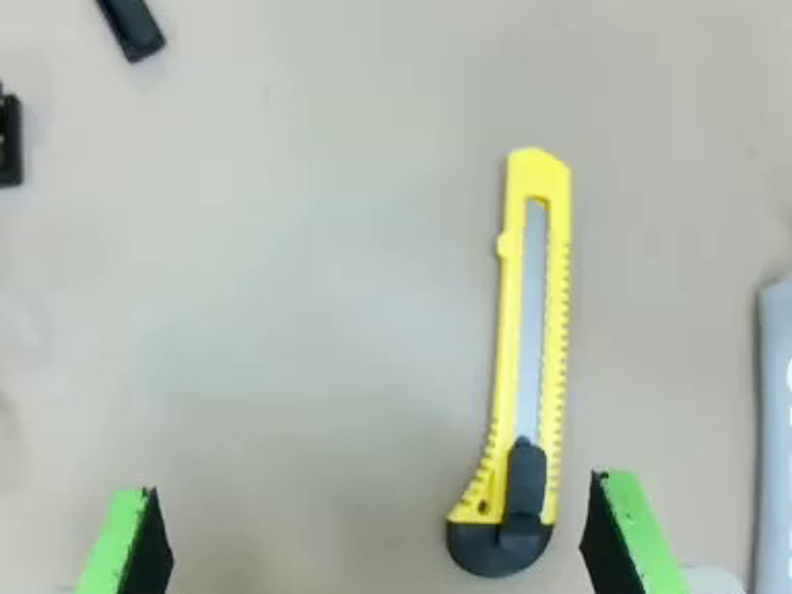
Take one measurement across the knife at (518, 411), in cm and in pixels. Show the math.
Physical span ~ 14.7 cm
Edges: (491, 578), (560, 161)
Span in pixels = sqrt((560 - 491)**2 + (578 - 161)**2) = 423 px
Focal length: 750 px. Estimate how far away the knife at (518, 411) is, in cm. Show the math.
Distance = focal length * physical span / span in pixels = 750 * 14.7 / 423 = 26.1 cm
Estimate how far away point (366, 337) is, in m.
0.250
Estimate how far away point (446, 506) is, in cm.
24.9
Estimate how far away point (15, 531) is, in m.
0.230
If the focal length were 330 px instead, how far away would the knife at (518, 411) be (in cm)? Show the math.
Distance = focal length * physical span / span in pixels = 330 * 14.7 / 423 = 11.5 cm
